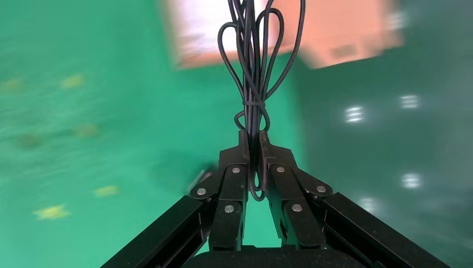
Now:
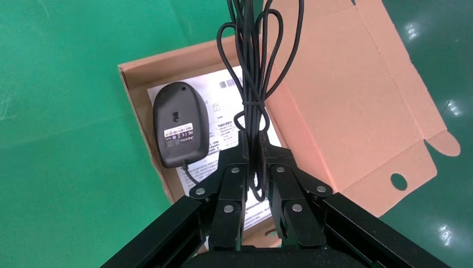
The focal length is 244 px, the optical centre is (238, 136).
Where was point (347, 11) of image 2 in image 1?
out of view
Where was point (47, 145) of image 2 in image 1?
out of view
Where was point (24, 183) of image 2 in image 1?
out of view
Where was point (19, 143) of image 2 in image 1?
out of view
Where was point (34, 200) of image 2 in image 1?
out of view
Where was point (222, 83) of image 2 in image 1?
out of view
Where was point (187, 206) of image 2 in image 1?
on the gripper
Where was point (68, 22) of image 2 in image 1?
out of view
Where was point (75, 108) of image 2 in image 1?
out of view
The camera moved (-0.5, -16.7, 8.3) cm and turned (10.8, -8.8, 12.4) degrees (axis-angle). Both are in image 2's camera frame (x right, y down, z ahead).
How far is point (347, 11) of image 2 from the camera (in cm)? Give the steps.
In image 1: out of view, so can't triangulate
Depth ≈ 35.9 cm
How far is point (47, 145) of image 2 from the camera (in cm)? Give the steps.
In image 1: out of view, so can't triangulate
Depth ≈ 25.8 cm
